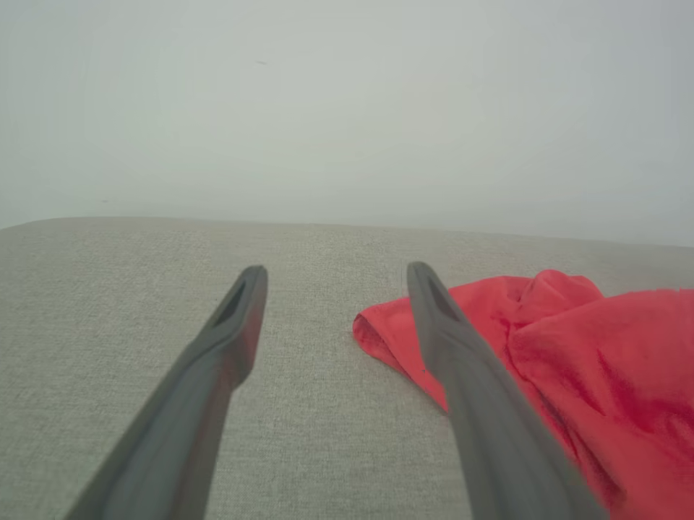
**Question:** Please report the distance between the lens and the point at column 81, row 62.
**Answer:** 47.8 centimetres

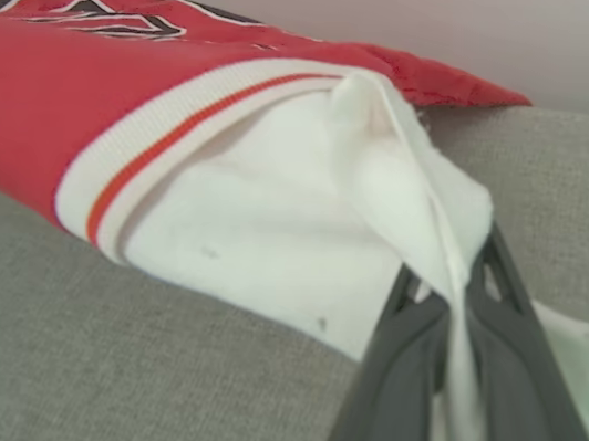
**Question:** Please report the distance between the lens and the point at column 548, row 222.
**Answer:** 19.9 centimetres

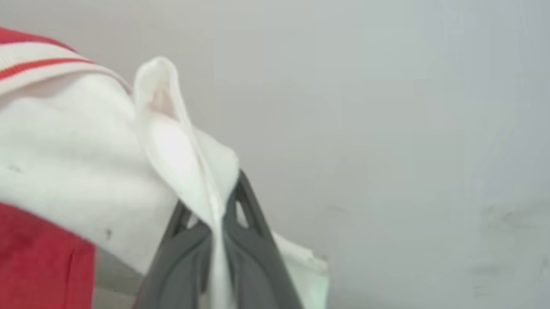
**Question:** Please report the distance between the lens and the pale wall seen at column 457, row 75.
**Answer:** 40.4 centimetres

